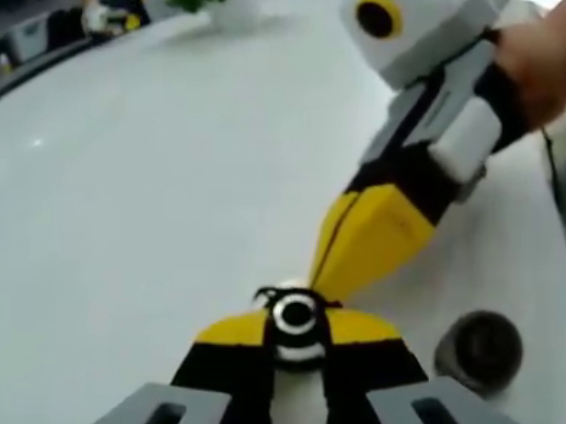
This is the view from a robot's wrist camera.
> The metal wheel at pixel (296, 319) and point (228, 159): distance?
6.4 inches.
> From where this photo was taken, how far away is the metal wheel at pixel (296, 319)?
4.8 inches.
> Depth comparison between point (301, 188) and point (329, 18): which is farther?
Point (329, 18).
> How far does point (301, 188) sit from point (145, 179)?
5.1 inches.
